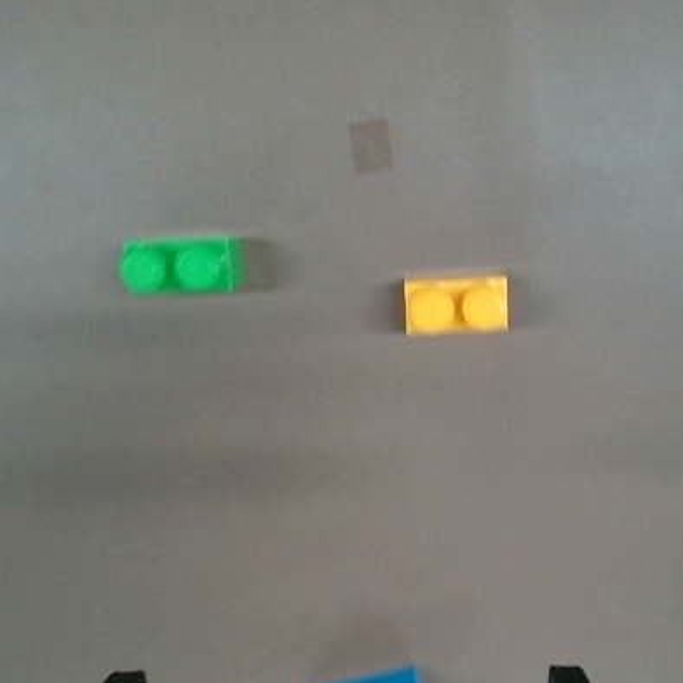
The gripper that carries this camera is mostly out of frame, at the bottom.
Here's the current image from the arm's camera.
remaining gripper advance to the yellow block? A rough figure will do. 10 inches
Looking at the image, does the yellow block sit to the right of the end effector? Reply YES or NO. YES
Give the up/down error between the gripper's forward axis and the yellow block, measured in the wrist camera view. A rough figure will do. up: 4 inches
